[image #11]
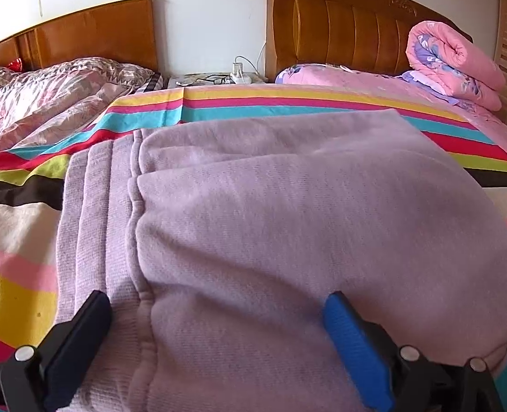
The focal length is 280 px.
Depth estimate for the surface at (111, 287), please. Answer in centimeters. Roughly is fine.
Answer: 10 cm.
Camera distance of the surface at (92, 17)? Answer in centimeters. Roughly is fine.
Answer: 104 cm.
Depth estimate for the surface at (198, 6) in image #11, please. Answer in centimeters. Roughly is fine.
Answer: 121 cm.
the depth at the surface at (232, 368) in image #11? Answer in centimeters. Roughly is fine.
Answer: 8 cm.
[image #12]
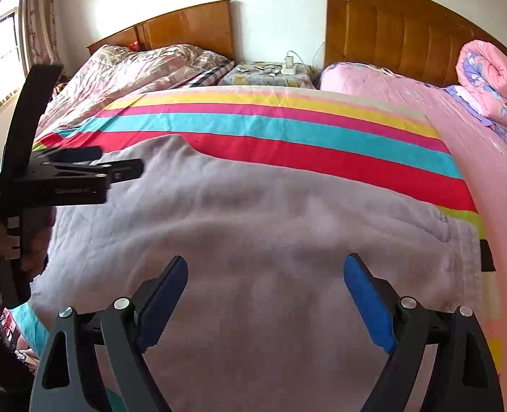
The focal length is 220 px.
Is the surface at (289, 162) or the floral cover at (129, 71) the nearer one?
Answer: The surface at (289, 162).
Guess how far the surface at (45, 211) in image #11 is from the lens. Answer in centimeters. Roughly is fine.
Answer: 19 cm.
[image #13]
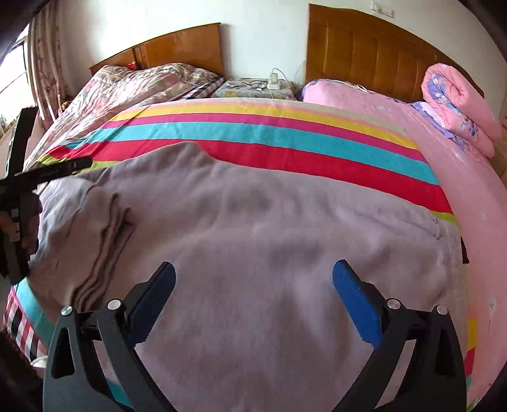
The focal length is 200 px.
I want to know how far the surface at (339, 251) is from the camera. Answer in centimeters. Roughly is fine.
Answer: 16 cm.
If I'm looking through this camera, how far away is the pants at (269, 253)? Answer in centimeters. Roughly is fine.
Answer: 17 cm.
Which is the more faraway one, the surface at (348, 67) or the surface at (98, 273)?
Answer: The surface at (348, 67).
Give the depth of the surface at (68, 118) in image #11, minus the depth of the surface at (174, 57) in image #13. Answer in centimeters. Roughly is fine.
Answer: -38 cm.
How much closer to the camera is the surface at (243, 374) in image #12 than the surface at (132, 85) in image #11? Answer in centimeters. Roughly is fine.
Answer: 100 cm.
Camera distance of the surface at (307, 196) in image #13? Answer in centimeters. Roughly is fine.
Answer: 21 cm.
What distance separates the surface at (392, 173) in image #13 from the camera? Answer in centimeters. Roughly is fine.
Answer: 25 cm.
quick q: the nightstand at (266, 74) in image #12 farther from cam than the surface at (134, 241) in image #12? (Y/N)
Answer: Y.
